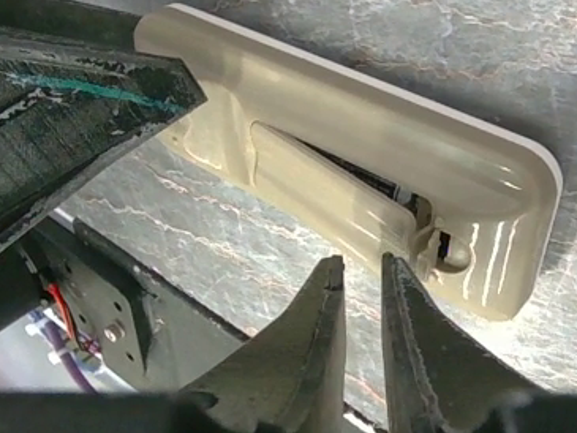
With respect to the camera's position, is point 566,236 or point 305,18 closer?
point 566,236

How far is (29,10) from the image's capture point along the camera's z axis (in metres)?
0.206

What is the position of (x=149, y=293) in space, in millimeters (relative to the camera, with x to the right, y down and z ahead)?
(-66, 37, 342)

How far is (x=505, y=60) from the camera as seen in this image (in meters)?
0.145

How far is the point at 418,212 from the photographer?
15.8cm

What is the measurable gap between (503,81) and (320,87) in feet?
0.146

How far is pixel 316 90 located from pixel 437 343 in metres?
0.090

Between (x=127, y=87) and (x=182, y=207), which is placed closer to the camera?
(x=127, y=87)

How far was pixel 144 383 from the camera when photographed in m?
0.398

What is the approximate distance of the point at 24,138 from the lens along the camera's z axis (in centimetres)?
16.9

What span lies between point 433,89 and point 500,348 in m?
0.081

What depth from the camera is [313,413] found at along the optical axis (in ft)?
0.258

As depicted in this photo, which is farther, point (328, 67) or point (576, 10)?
point (328, 67)

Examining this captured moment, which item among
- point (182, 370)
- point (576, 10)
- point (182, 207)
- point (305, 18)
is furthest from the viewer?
point (182, 370)

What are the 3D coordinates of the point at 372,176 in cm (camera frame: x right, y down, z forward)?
(2.1, -1.0, 16.6)

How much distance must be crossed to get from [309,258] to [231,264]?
49 millimetres

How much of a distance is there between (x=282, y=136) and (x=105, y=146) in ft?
0.144

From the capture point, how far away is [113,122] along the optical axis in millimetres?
174

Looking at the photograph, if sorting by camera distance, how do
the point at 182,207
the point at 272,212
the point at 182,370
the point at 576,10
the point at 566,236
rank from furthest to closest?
the point at 182,370, the point at 182,207, the point at 272,212, the point at 566,236, the point at 576,10

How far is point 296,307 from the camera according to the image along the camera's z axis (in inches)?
4.41

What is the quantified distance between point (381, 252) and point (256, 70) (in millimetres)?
58

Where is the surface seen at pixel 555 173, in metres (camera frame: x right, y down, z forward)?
(0.058, -0.009, 0.142)

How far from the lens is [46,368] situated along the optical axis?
0.536 m
